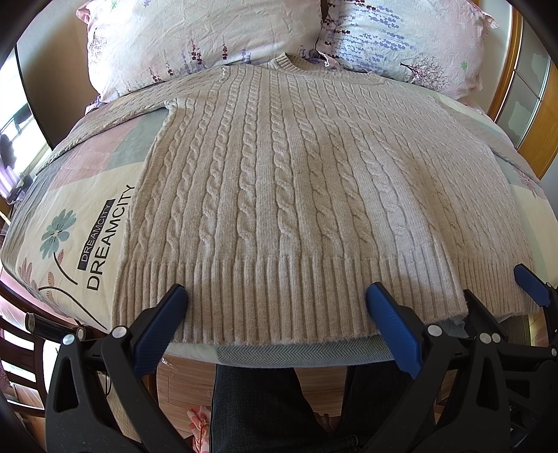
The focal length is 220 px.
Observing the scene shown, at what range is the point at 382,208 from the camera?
13.8 cm

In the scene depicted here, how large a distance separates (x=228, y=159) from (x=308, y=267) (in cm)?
10.9

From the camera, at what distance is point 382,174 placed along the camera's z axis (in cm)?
15.5

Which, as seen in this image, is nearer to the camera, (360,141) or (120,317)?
(120,317)

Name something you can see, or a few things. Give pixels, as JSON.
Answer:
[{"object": "bed", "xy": [87, 216]}, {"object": "beige cable-knit sweater", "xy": [296, 181]}]

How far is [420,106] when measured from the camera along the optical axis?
25.9cm

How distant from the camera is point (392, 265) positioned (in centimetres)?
11.6

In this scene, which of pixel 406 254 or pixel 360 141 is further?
pixel 360 141

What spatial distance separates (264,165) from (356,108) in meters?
0.163

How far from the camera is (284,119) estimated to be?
20.1cm

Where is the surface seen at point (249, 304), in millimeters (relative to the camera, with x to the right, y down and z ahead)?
(-17, 40, 108)

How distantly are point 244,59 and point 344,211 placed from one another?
1.265ft

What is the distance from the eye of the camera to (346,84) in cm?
27.8

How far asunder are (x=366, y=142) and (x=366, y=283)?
13.6 cm

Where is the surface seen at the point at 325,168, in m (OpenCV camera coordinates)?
(0.035, -0.049, 0.161)

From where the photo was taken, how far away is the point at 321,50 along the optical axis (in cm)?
32.1

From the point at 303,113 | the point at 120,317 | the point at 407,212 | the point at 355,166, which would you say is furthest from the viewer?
the point at 303,113

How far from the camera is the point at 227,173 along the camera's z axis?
0.512 feet
